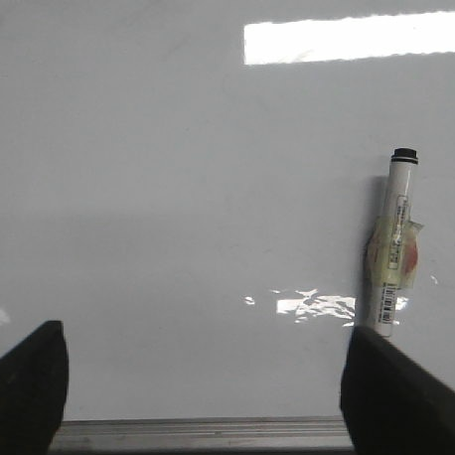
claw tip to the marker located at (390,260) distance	8.0 inches.
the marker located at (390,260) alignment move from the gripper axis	4.3 inches right and 2.1 inches down.
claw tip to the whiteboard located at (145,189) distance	8.5 inches.
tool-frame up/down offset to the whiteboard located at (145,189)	0.9 inches down.
